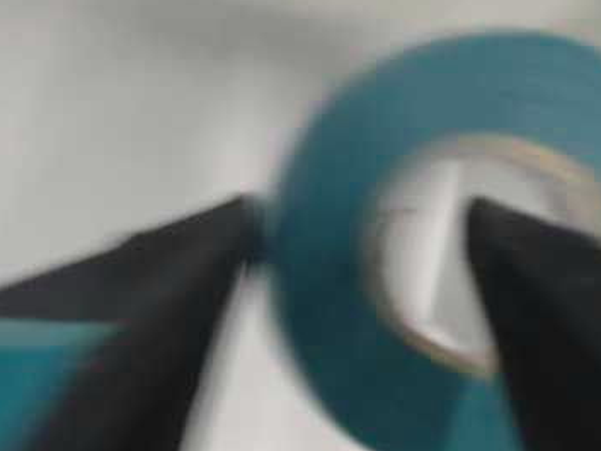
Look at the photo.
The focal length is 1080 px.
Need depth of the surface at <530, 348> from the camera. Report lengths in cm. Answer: ~13 centimeters
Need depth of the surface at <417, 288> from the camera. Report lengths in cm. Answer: ~22 centimeters
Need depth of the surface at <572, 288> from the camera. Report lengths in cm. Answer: ~12 centimeters
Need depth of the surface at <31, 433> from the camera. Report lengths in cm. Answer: ~9 centimeters
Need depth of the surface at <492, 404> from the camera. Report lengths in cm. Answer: ~13 centimeters
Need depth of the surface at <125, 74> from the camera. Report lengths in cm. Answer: ~23 centimeters
